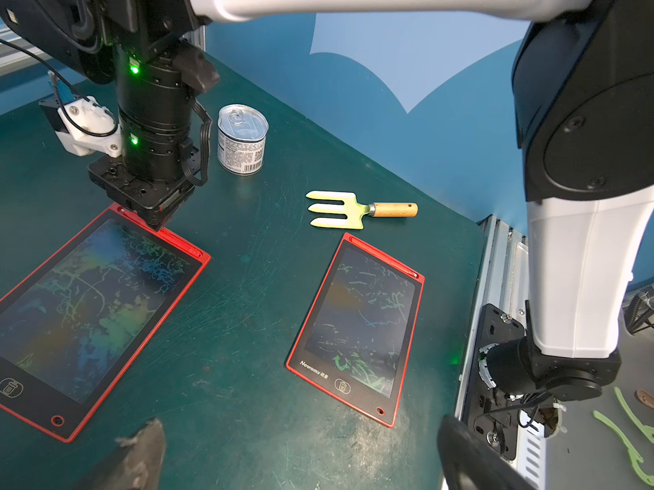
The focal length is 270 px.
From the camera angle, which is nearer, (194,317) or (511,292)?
(194,317)

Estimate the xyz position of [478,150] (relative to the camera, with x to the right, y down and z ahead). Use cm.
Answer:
(26.5, -15.4, 52.9)

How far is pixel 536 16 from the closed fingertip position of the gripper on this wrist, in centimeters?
18.8

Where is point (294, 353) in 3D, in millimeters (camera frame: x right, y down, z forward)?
(-40, 122, 316)

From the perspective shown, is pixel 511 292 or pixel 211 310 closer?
pixel 211 310

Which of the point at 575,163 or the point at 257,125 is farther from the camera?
the point at 257,125

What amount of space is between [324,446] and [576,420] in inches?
15.14

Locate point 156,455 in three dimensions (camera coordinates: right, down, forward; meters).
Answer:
(-0.053, 0.061, 0.076)

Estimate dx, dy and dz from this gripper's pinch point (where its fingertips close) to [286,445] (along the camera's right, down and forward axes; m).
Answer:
(-0.033, 0.136, 0.176)

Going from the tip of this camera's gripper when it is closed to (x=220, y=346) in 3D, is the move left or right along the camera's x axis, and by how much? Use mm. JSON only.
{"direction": "left", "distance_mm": 112}

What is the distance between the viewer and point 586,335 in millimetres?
252

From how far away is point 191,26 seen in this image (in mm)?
159

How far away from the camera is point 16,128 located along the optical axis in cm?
34.1

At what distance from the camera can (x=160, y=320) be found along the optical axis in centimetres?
28.3

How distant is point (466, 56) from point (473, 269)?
1.017 feet

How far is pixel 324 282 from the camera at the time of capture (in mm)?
379

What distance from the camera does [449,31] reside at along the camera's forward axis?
0.450 meters

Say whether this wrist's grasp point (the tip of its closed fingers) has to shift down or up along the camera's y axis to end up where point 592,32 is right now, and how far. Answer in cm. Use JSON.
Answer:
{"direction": "up", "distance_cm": 13.8}

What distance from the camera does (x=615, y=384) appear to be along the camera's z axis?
0.472 meters

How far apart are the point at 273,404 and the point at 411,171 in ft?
1.579

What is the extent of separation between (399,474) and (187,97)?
395 millimetres

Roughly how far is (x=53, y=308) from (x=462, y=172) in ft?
2.110

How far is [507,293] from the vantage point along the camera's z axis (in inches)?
19.40

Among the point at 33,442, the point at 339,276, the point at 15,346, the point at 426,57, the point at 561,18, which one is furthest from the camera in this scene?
the point at 426,57

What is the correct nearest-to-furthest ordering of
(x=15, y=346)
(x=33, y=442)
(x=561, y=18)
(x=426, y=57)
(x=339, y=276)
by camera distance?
(x=561, y=18) → (x=33, y=442) → (x=15, y=346) → (x=339, y=276) → (x=426, y=57)

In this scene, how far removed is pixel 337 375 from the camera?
321 millimetres

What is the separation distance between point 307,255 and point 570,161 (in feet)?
0.942
